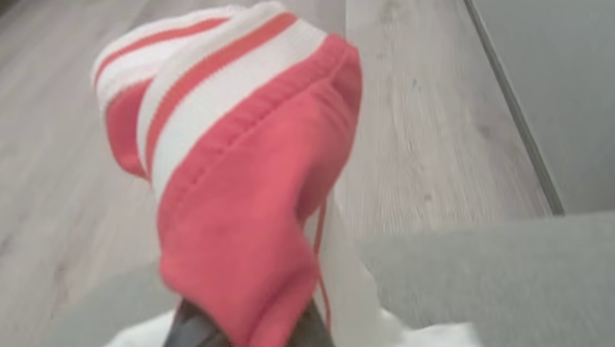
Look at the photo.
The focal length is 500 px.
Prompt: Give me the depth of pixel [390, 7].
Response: About 53.6 inches.

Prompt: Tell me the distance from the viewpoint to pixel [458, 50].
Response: About 44.8 inches.

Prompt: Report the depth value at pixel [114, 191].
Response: About 37.9 inches.

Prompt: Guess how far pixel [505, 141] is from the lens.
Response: About 34.7 inches.

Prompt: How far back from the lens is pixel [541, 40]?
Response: About 25.4 inches.

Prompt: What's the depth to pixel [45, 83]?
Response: About 56.2 inches.

